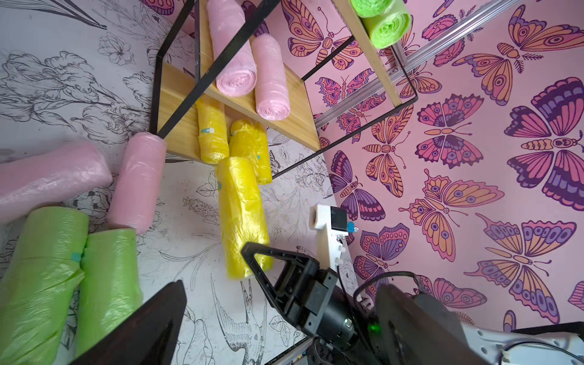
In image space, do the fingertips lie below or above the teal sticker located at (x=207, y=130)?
below

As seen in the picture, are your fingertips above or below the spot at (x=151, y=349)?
above

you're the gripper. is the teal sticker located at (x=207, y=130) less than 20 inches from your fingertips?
yes

